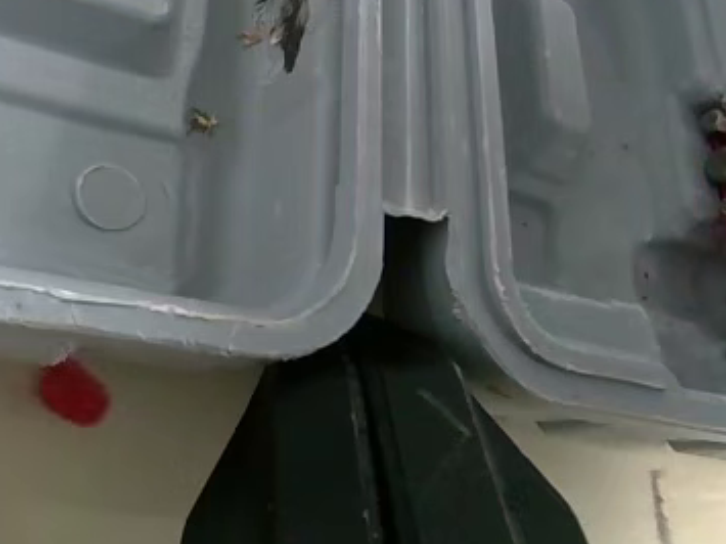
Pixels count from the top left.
spatial distance the spot at pixel (101, 320) to the spot at pixel (262, 88) (meters) = 0.041
spatial distance the spot at pixel (385, 82) to the spot at pixel (287, 84) (meters) = 0.011
spatial distance the spot at pixel (465, 150) to the spot at pixel (491, 178) (meters) = 0.004
the spot at pixel (465, 150) depth estimate (meters) = 0.089
range to the spot at pixel (491, 178) (meters) = 0.089
far object the spot at pixel (262, 88) vs the spot at pixel (101, 320) = spot at pixel (262, 88)
far object the spot at pixel (385, 82) vs the spot at pixel (275, 469) = spot at pixel (385, 82)
